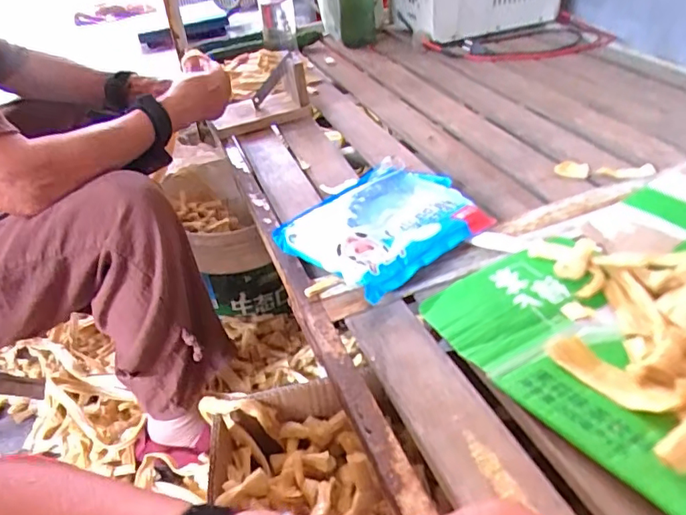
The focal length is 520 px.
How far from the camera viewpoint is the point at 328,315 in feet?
1.588

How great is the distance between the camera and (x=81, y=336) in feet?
3.022

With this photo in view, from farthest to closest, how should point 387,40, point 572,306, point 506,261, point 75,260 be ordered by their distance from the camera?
point 387,40 > point 75,260 > point 506,261 > point 572,306

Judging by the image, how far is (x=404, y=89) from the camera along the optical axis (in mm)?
903

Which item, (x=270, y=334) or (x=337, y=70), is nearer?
(x=270, y=334)

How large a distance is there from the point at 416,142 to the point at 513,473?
489mm

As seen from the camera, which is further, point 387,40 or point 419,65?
point 387,40

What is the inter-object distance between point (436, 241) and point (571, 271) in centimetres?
12.4

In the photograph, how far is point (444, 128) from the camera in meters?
0.765

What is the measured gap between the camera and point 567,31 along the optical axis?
100.9 cm

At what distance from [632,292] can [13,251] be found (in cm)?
58.4

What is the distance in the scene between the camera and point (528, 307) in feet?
1.466

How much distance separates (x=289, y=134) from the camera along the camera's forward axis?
0.781 metres

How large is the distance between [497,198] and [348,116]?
29.8 centimetres

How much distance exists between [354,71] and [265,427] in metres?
0.727

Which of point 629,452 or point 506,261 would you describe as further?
point 506,261

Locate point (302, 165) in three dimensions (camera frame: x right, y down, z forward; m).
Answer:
(-0.056, -0.127, 0.721)

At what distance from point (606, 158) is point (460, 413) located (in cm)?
43.1

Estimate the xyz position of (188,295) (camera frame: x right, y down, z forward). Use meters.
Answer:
(-0.174, 0.043, 0.587)

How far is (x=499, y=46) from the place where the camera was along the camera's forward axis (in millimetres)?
976

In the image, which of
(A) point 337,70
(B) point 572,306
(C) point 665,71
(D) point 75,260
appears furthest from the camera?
(A) point 337,70

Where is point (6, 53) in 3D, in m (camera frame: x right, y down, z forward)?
(-0.485, -0.293, 0.754)

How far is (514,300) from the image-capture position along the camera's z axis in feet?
1.485
